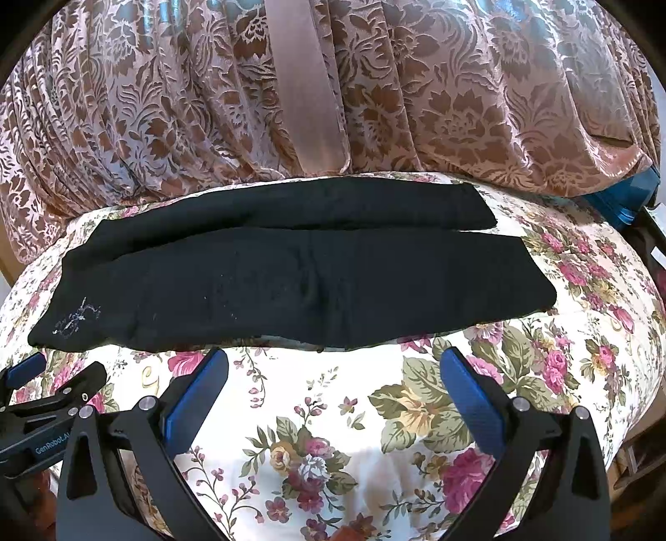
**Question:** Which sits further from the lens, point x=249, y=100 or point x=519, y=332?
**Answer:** point x=249, y=100

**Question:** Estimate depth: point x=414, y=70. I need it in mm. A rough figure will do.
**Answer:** 354 millimetres

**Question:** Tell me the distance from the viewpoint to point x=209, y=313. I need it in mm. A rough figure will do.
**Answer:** 242 millimetres

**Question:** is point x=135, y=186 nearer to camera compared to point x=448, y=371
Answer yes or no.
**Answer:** no

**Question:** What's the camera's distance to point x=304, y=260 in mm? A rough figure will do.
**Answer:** 295 millimetres

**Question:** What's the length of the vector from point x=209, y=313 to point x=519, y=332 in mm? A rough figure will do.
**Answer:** 335 millimetres

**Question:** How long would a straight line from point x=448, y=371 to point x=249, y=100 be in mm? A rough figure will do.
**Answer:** 553 millimetres

